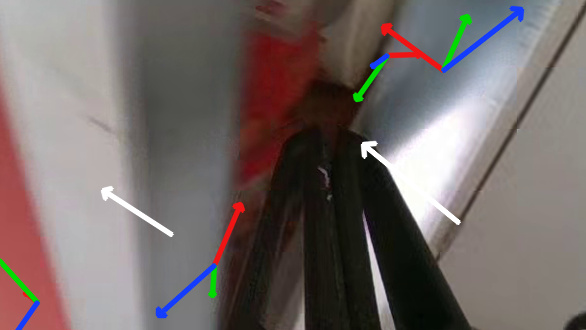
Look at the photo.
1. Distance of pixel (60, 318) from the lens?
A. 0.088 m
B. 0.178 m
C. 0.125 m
B. 0.178 m
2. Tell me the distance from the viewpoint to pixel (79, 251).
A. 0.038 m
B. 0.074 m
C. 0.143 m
C. 0.143 m
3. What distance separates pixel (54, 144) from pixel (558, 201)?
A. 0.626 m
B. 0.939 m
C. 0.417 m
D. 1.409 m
B. 0.939 m
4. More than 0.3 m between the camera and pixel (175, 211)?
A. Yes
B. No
B. No
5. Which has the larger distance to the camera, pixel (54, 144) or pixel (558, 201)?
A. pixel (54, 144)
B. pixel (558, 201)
B. pixel (558, 201)
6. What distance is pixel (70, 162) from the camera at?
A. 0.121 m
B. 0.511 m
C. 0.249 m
A. 0.121 m
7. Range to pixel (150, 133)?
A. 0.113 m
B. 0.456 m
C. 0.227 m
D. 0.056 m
A. 0.113 m
